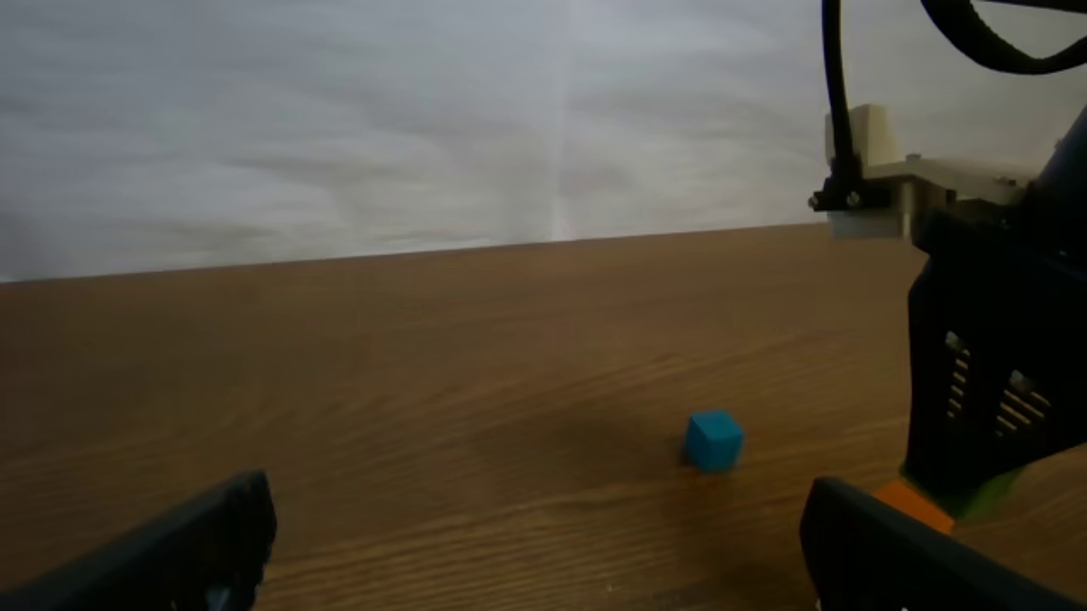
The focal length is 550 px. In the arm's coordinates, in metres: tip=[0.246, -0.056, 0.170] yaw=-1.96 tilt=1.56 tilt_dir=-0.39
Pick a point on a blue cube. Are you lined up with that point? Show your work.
Blue cube: pixel (714, 440)
Where the gripper would land if it went straight down: below the image
Offset right in the image ≈ 0.112 m
Offset up in the image ≈ 0.210 m
Image right, in the arm's axes = (cos(yaw), sin(yaw)) = (cos(-1.96), sin(-1.96)) = (-0.379, -0.925)
Image up, in the arm's axes = (-sin(yaw), cos(yaw)) = (0.925, -0.379)
Move = offset right * image right + offset up * image up = 0.112 * (-0.379, -0.925) + 0.210 * (0.925, -0.379) = (0.152, -0.183) m
New position = tip + move = (0.246, -0.056) + (0.152, -0.183) = (0.398, -0.239) m
Distance to move = sqrt(0.152^2 + (-0.183)^2) = 0.238 m
Lined up (within 0.02 m)? 0.238 >= 0.02, so no
